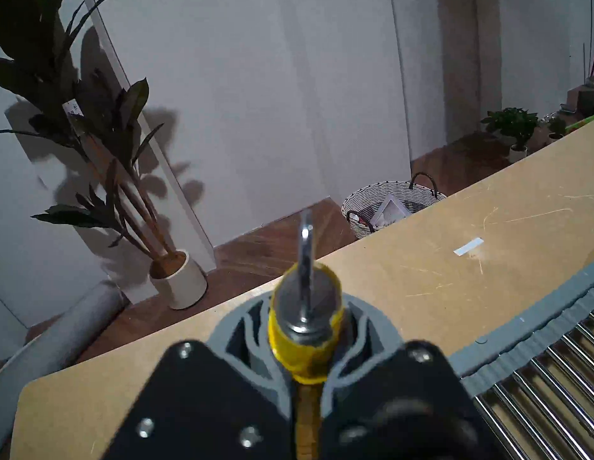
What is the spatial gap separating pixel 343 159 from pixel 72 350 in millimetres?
1700

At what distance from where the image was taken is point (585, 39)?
210.5cm

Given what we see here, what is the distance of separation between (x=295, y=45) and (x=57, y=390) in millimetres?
1534

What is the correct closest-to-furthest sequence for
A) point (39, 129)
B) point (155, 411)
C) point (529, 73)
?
point (155, 411) → point (39, 129) → point (529, 73)

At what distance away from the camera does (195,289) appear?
1.52m

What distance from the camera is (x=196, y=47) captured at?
1.32 metres

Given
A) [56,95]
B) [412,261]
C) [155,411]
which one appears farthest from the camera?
[56,95]

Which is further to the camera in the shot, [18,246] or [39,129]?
[18,246]

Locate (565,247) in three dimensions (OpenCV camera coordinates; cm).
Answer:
(33.5, 2.8, 33.7)

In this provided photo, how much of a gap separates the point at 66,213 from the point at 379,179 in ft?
5.18

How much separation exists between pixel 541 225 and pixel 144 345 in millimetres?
562

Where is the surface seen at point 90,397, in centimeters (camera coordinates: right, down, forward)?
(-26.1, 21.5, 35.9)

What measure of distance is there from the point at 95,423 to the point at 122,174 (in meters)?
1.17

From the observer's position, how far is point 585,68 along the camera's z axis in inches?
89.24

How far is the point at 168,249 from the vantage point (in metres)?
1.49

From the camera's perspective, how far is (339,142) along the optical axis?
161.4cm

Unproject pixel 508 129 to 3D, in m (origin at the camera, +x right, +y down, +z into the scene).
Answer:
(1.277, -0.589, 1.663)

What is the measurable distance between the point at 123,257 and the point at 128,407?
135.3 cm

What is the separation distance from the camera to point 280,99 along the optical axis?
156.1 cm

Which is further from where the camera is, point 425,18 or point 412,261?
point 425,18

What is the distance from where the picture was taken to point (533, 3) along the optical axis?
4.991 feet

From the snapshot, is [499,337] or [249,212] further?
[249,212]

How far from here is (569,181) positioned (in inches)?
16.43
